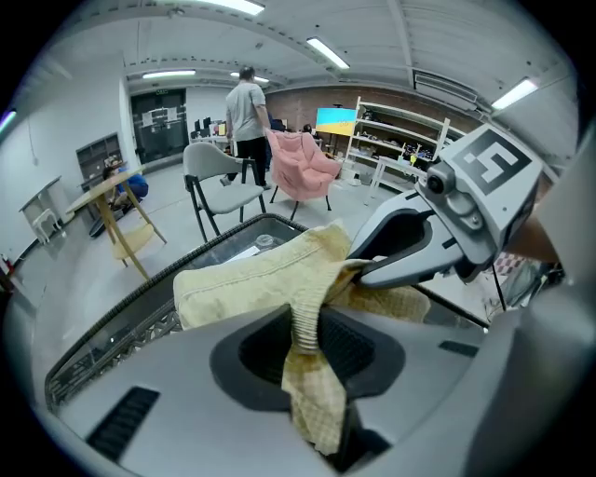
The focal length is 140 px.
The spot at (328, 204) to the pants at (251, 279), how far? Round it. 171cm.
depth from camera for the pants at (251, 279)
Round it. 17cm.
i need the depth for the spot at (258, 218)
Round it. 30cm.
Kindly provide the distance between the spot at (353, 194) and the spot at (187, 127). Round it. 580cm.
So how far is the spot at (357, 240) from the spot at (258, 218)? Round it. 22cm.
